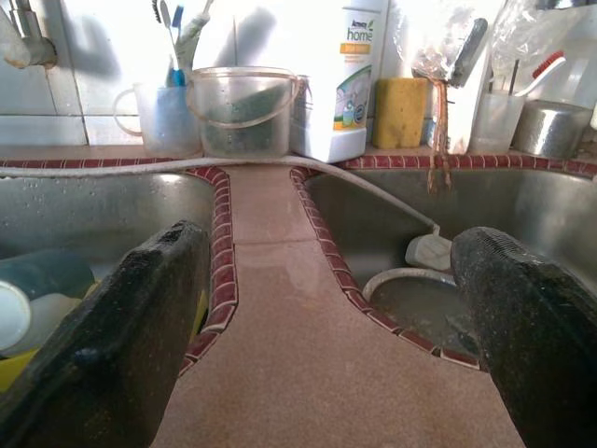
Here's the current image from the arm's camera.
Edge to edge, the yellow sponge spans 2.5 inches.
The distance between the lens and the yellow sponge is 18.8 inches.
